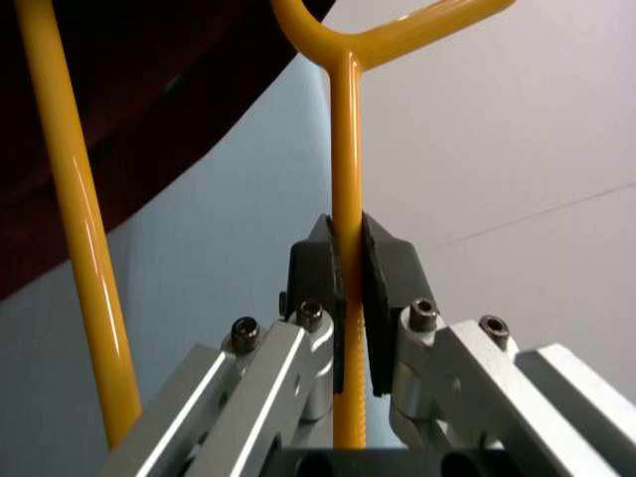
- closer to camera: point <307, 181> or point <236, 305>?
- Point <236, 305>.
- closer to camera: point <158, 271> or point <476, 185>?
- Point <158, 271>.
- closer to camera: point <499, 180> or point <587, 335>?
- Point <587, 335>.
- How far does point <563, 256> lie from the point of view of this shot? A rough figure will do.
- Roughly 0.59 m.
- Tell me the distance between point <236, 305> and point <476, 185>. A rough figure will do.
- Roughly 0.50 m.
